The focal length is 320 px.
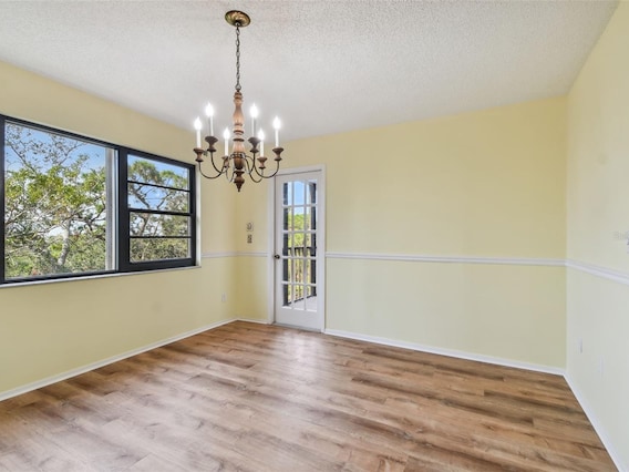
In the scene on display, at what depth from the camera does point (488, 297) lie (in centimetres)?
321

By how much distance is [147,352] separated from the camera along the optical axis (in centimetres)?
323

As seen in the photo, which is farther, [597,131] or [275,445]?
[597,131]

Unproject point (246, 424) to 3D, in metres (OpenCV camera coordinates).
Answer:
(-0.44, 1.20, 2.02)

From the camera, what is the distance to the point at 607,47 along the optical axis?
1989 mm

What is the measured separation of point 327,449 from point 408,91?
2.75 meters

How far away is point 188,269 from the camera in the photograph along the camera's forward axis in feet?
12.5

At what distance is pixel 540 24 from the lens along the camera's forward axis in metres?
1.98

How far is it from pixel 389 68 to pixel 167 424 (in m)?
2.91

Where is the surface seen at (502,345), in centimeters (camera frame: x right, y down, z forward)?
(178, 104, 316)

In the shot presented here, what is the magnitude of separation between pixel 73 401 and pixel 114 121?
2.43 m

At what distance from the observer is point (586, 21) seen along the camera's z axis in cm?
195

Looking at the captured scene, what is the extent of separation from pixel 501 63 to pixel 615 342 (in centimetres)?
195

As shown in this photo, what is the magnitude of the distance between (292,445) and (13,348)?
2201 millimetres

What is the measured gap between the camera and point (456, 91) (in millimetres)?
2822

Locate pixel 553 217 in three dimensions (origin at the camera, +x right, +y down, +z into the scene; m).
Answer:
(2.13, -0.16, 2.99)

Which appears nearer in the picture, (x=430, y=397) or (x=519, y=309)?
(x=430, y=397)

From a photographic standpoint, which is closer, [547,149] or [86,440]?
[86,440]

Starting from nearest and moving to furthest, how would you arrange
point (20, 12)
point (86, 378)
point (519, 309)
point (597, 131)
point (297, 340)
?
point (20, 12) < point (597, 131) < point (86, 378) < point (519, 309) < point (297, 340)

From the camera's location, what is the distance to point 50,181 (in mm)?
2609

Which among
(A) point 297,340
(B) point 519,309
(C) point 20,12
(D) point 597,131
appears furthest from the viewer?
(A) point 297,340

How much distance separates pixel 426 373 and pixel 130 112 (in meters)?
3.77

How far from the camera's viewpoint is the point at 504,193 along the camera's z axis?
3.15 meters
